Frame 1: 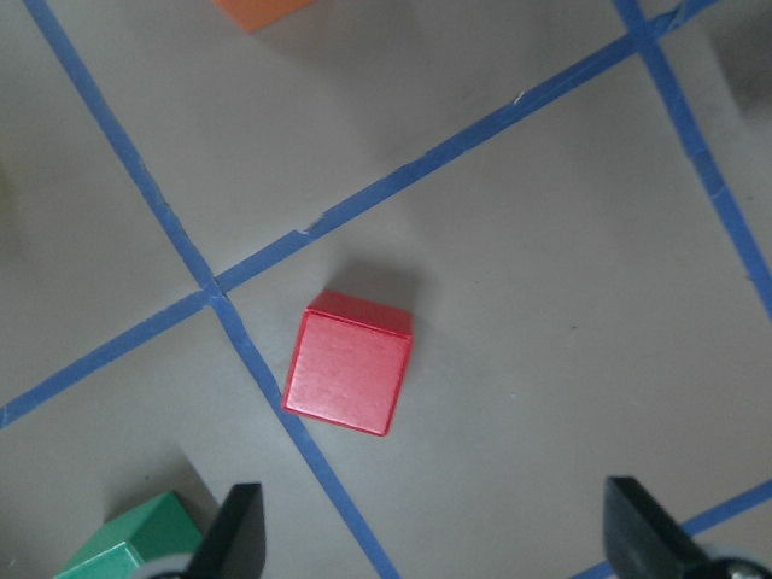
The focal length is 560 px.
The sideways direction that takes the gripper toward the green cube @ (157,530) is left.
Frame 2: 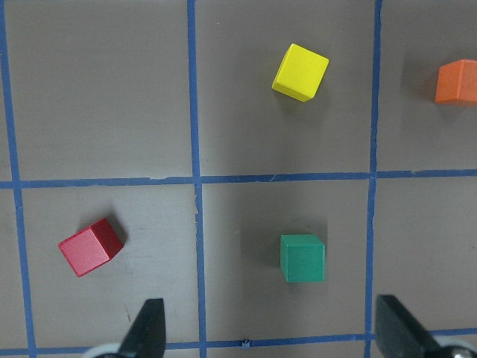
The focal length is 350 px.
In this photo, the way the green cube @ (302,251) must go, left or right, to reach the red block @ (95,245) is left.
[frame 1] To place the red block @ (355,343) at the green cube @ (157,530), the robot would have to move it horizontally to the left in the image.
